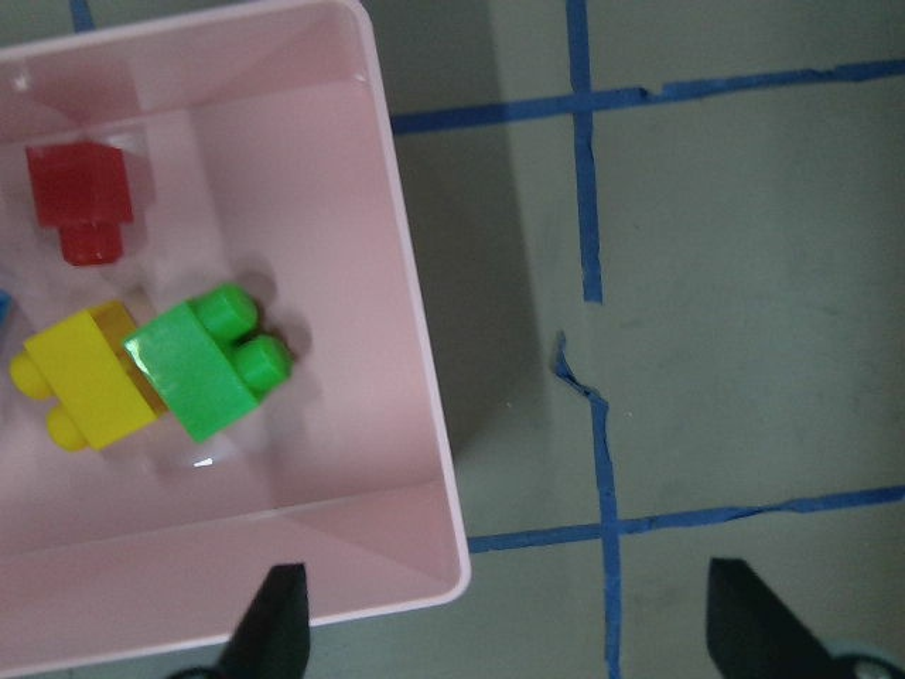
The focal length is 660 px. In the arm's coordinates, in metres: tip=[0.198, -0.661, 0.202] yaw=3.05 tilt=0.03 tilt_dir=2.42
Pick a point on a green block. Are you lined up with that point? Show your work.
Green block: pixel (212, 374)
Going straight down, the gripper lands at: (467, 396)
Offset right in the picture ≈ -0.126 m
Offset up in the picture ≈ 0.023 m
Picture right, in the arm's axes = (cos(yaw), sin(yaw)) = (cos(3.05), sin(3.05)) = (-0.996, 0.091)
Picture up, in the arm's axes = (-sin(yaw), cos(yaw)) = (-0.091, -0.996)
Move = offset right * picture right + offset up * picture up = -0.126 * (-0.996, 0.091) + 0.023 * (-0.091, -0.996) = (0.123, -0.034) m
New position = tip + move = (0.198, -0.661) + (0.123, -0.034) = (0.321, -0.695) m
Length of the move = sqrt(0.123^2 + (-0.034)^2) = 0.128 m
Lined up (within 0.02 m)? 0.128 >= 0.02, so no
